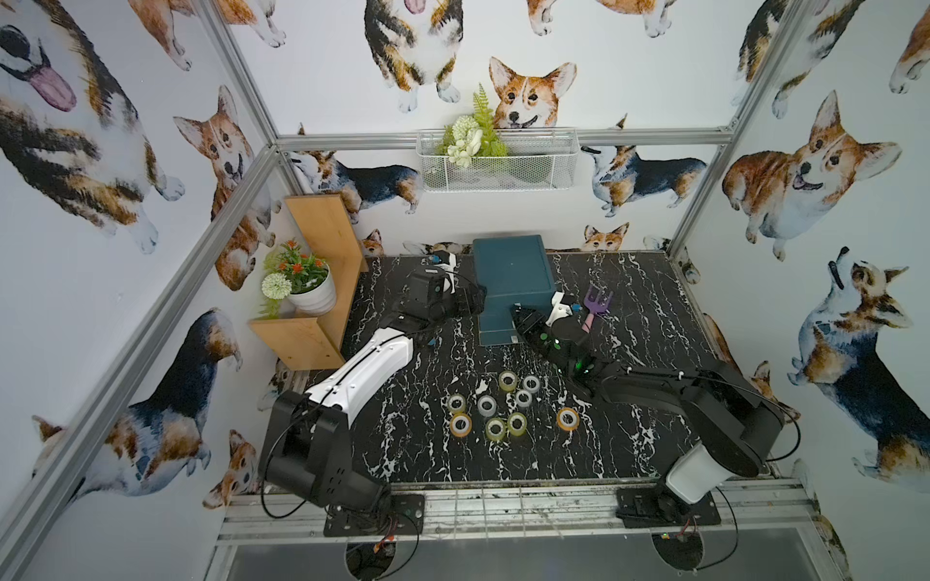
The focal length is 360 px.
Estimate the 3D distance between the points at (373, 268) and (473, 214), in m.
0.383
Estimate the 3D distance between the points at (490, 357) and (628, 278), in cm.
53.7
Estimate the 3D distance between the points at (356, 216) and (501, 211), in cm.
46.1
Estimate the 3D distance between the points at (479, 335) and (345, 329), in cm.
36.4
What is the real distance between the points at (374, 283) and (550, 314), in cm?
63.5
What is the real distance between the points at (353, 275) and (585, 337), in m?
0.746
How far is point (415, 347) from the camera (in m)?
0.619
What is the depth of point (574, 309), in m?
0.804
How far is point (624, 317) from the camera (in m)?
1.077
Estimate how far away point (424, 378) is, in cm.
95.6
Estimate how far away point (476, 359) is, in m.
0.990
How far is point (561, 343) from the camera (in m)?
0.670
